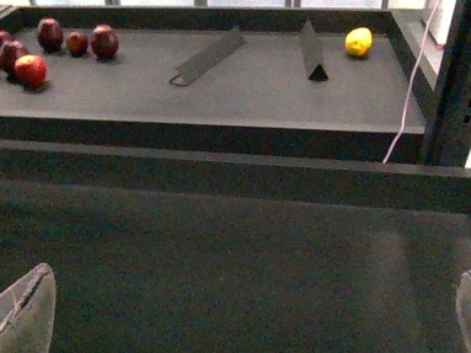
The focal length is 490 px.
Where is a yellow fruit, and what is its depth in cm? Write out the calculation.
Location: (358, 41)
Opposite edges: (358, 27), (358, 58)
Apparent span = 58 - 27 = 31 px
Actual span: about 8.3 cm
Distance from the camera = focal length * actual span / apparent span = 490 * 8.3 / 31 = 131.2 cm
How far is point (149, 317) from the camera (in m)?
0.607
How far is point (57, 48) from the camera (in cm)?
142.3
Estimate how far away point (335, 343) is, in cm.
57.1
